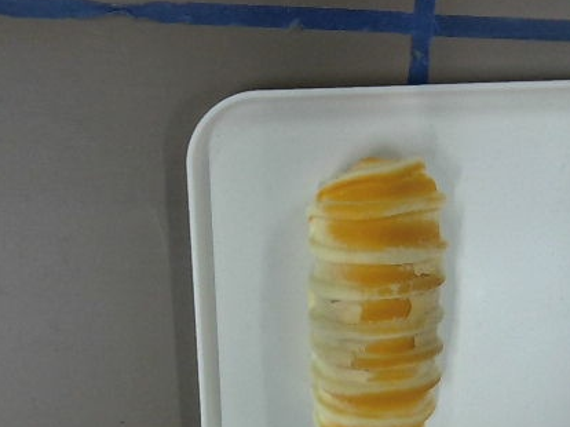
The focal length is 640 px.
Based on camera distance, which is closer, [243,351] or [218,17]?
[218,17]

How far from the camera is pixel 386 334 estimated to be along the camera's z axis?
29.5cm

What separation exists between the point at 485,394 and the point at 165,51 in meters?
0.249

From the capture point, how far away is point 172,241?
324 millimetres

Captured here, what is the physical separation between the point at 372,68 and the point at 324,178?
2.28 inches

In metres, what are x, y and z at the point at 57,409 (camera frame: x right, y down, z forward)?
(-0.123, 0.106, 0.336)

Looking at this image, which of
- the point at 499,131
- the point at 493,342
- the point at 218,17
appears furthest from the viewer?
the point at 493,342

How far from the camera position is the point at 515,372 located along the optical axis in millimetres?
355

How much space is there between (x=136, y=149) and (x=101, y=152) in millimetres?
17

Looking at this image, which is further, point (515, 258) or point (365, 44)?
point (515, 258)

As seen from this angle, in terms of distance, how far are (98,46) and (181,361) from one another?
165 mm

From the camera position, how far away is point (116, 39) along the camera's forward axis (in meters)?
0.303

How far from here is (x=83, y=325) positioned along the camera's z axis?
1.078 ft

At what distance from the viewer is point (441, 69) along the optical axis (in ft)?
1.050

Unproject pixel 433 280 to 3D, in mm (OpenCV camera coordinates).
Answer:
(69, 31, 302)

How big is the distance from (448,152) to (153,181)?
14.8cm

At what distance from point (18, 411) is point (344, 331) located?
18.2 cm

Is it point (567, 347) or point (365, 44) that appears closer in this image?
point (365, 44)

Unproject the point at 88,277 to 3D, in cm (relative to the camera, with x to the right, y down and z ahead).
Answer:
(-10.1, 3.3, 32.4)

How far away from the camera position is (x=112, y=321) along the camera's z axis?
33.0 centimetres

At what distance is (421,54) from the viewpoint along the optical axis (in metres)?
0.318

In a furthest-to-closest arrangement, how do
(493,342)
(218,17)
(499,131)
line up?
(493,342), (499,131), (218,17)

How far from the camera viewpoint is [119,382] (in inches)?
13.24
